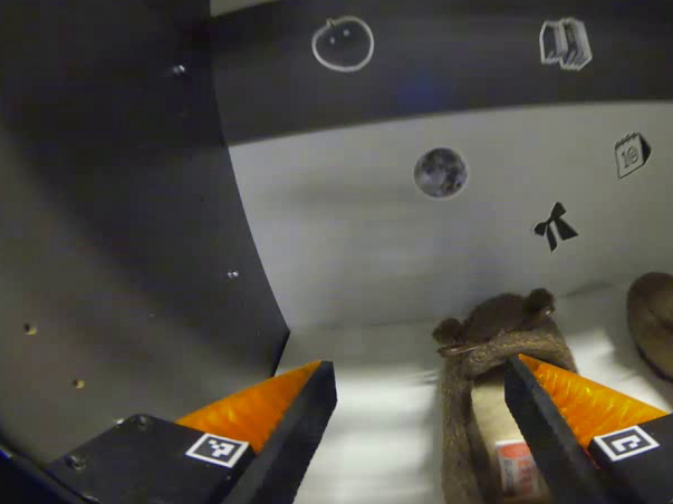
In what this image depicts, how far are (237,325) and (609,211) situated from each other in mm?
317

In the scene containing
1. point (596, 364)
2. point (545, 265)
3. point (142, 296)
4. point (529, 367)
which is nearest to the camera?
point (529, 367)

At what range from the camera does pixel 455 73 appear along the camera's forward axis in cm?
20.3

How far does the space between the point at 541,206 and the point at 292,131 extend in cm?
20.4

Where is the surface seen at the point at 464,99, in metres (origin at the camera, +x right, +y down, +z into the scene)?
(0.086, -0.118, 0.212)

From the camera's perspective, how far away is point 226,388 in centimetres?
21.8

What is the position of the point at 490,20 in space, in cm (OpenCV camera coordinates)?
(9.8, -17.8, 17.7)

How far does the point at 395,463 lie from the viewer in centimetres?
19.3

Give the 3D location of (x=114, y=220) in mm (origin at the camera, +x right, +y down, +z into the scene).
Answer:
(-107, -11, 146)

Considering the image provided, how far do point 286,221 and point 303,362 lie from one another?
14.1 centimetres

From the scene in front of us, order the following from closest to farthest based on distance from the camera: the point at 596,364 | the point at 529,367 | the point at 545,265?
the point at 529,367 < the point at 596,364 < the point at 545,265

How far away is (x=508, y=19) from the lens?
174 mm

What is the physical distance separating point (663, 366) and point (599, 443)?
0.192 m

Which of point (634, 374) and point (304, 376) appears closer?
point (304, 376)

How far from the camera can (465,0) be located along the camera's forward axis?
173 millimetres

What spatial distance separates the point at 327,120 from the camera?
237 mm

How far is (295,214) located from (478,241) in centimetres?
14.8

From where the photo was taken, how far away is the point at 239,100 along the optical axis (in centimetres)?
24.0

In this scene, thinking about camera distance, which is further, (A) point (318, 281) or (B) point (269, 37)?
(A) point (318, 281)

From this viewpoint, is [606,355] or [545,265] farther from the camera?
[545,265]

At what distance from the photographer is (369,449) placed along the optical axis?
0.684 feet

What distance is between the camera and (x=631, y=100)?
0.183 metres

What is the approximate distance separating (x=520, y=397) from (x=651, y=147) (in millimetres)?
262
